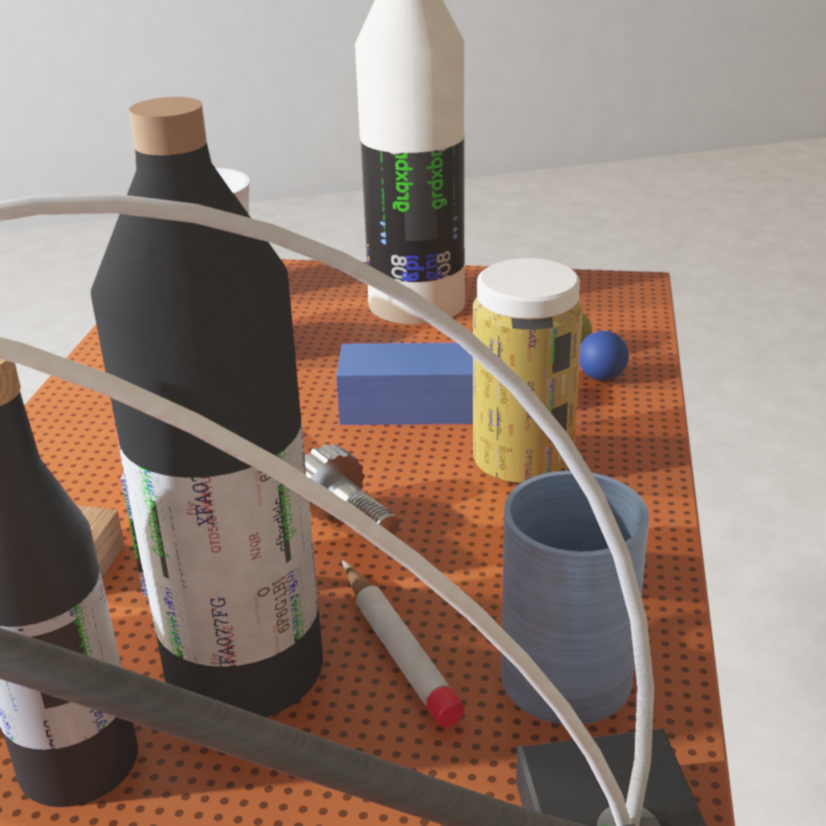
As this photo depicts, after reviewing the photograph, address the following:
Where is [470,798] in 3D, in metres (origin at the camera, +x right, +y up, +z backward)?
(0.018, -0.120, -0.344)

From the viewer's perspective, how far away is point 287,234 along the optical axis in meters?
0.410

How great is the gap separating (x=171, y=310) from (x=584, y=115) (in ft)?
10.449

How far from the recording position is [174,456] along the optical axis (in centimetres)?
49.7

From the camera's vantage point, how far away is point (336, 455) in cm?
71.3

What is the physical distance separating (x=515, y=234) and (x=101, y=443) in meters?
2.341

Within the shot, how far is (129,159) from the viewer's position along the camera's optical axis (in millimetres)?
3168

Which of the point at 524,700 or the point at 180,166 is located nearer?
the point at 180,166

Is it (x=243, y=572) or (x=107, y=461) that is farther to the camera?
(x=107, y=461)

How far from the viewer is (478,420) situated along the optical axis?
753 mm

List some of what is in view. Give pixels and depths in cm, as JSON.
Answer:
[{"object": "block", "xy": [405, 384], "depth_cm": 81.7}, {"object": "mug", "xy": [569, 594], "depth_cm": 53.0}]

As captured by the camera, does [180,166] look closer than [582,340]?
Yes

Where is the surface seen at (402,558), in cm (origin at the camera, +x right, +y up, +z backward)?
(-0.3, -4.9, -37.3)

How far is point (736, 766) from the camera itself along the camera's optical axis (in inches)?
56.83

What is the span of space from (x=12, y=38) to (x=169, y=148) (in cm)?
280.4

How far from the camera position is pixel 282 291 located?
0.492 metres

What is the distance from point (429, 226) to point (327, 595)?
15.14 inches

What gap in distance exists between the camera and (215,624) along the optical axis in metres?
0.546
